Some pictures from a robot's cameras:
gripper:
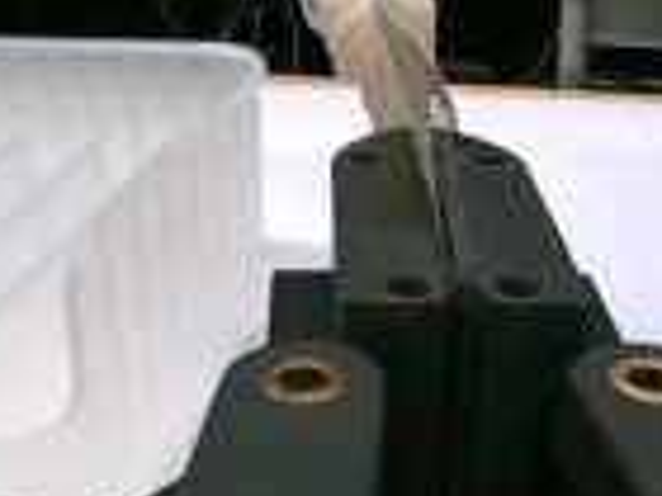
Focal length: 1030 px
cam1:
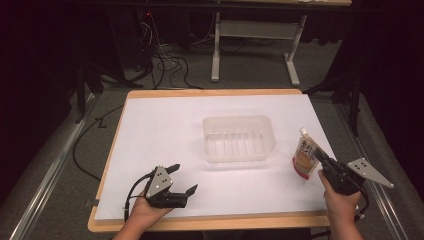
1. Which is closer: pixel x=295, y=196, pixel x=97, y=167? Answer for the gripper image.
pixel x=97, y=167
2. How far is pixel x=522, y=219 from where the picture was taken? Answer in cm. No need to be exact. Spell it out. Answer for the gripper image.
nine centimetres
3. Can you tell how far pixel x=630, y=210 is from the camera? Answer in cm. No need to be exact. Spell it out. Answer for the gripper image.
thirty-nine centimetres
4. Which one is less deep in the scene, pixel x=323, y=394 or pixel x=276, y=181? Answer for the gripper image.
pixel x=323, y=394
